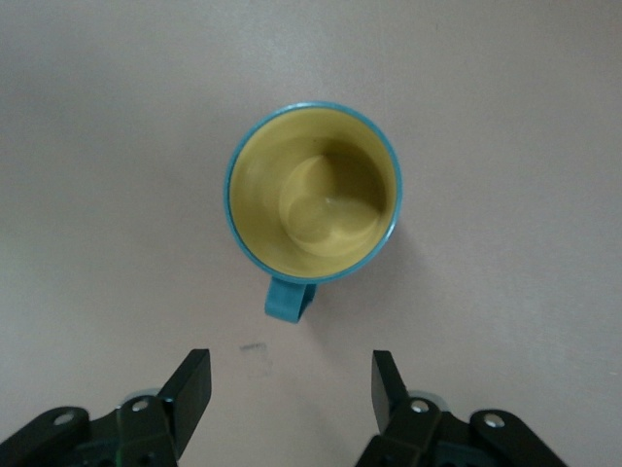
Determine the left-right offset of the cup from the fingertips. Best guess: 1.0 centimeters right.
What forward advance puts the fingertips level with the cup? Estimated 10.9 centimeters.
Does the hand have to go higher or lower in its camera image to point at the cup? Head up to aim at the cup.
